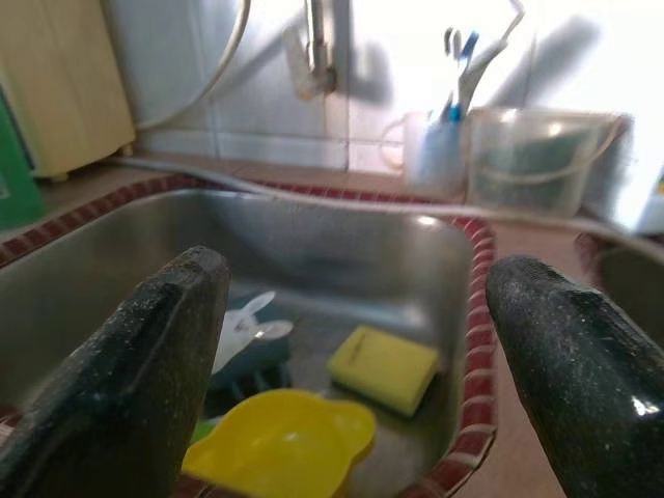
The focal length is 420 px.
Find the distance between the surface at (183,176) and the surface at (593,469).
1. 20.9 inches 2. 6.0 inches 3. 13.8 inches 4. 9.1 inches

1.

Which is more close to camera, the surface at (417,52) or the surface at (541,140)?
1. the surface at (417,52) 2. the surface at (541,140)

2.

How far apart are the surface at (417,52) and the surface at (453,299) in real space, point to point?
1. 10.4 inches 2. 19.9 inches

1.

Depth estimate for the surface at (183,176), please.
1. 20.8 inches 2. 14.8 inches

1.

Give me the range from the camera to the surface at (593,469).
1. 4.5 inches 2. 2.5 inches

2.

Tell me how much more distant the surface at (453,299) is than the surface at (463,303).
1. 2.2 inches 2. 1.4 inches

1.

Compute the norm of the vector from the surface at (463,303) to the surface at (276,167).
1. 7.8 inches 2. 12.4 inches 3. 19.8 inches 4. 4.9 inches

2.

